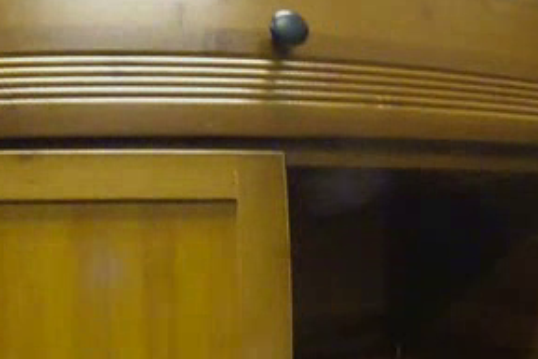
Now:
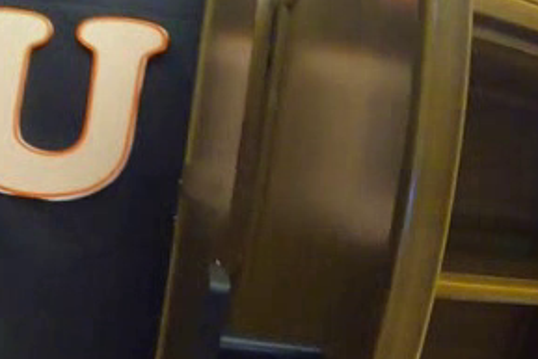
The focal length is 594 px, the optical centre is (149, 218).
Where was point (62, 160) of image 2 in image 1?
out of view
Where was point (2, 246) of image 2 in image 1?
out of view
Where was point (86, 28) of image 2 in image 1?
out of view
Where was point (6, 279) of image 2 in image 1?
out of view
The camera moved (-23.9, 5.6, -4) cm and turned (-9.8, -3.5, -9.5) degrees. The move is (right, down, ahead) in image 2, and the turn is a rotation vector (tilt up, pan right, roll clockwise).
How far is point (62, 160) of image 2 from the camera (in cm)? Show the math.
Match in image 1: out of view, so can't triangulate
Depth ~ 86.3 cm
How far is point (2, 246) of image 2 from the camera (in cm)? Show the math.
Match in image 1: out of view, so can't triangulate
Depth ~ 88.7 cm
